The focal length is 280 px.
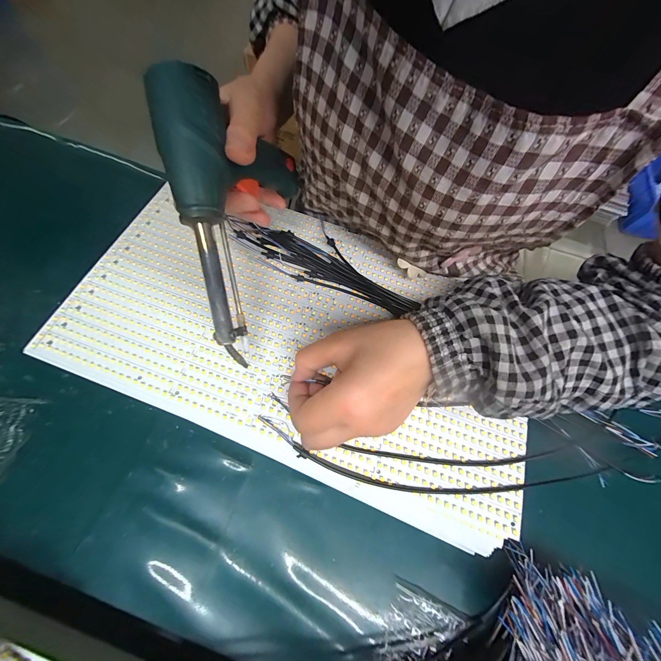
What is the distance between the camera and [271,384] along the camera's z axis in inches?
9.55

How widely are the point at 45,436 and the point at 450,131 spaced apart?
384mm

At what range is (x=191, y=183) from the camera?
0.573 feet

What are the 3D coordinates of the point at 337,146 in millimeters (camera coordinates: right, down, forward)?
(5, -137, 207)

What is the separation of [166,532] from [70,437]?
0.384 feet

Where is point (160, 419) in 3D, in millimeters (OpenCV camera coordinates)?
(-155, 81, 253)

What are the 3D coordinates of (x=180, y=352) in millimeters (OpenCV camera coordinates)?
(-133, 20, 247)

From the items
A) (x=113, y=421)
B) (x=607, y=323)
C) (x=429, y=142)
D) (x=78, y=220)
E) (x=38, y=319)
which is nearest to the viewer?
(x=429, y=142)

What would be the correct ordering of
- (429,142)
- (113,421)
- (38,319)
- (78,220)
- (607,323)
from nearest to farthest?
(429,142)
(607,323)
(113,421)
(38,319)
(78,220)

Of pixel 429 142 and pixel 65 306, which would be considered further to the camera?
pixel 65 306

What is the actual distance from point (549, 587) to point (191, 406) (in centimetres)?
29.8

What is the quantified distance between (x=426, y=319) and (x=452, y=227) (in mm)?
69

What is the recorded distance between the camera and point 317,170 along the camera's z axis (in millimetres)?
242

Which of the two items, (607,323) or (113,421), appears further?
(113,421)

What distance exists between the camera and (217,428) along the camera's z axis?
0.228 meters

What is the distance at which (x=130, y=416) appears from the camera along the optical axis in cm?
25.1

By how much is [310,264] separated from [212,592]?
0.281 m

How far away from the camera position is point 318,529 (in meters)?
0.229

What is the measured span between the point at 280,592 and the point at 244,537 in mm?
46

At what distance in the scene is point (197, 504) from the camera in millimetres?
229

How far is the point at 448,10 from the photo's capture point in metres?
0.139

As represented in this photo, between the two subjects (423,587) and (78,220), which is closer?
(423,587)

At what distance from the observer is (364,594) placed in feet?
0.702
